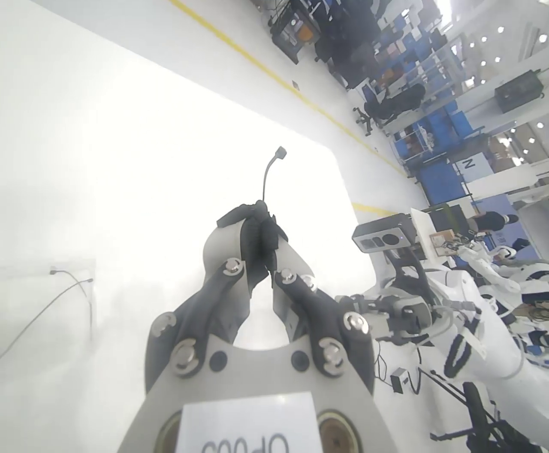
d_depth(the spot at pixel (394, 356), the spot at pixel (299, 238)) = 5.0ft
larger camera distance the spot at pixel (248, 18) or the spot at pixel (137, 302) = The spot at pixel (248, 18)
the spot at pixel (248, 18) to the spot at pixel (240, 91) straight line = 4.4ft
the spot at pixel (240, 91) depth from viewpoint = 5.7ft
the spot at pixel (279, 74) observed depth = 7.7ft
